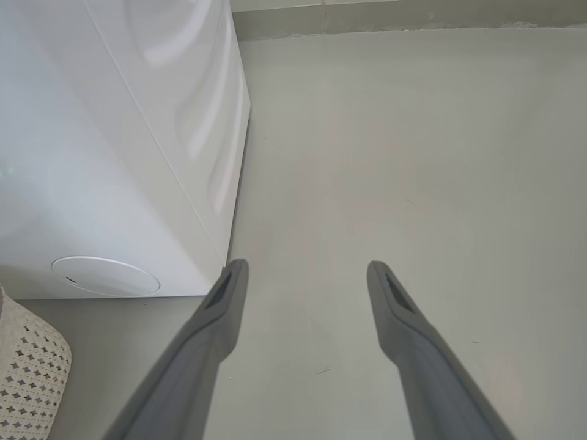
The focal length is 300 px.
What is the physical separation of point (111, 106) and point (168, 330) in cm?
27.5

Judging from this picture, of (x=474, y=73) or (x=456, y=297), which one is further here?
(x=474, y=73)

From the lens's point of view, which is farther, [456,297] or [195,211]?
[456,297]

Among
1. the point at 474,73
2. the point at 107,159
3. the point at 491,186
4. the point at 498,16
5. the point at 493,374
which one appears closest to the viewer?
the point at 107,159

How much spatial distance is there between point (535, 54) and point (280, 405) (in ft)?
2.88

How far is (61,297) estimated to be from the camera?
38.0 cm

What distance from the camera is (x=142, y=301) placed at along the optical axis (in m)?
0.39

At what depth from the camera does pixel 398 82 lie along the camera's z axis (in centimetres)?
63.3

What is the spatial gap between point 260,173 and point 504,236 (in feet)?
1.23

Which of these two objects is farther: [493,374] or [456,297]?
[456,297]

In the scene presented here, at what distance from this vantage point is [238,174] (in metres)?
0.49

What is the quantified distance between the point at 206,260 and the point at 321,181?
0.766ft

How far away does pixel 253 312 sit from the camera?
367mm

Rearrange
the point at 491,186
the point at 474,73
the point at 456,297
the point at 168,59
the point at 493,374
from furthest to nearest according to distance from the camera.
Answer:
the point at 474,73 → the point at 491,186 → the point at 456,297 → the point at 493,374 → the point at 168,59

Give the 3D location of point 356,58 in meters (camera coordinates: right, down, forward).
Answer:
(0.152, -0.384, 0.707)

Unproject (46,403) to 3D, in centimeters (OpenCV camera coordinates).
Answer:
(-26.4, 19.6, 31.0)

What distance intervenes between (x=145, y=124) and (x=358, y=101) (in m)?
0.49

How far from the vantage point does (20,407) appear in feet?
0.90

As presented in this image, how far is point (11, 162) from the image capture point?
0.19 metres

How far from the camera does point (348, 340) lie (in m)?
0.34

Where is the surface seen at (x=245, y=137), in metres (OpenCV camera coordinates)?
(-0.091, -0.156, 0.574)

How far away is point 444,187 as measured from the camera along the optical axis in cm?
45.2

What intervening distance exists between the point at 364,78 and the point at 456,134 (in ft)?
0.81
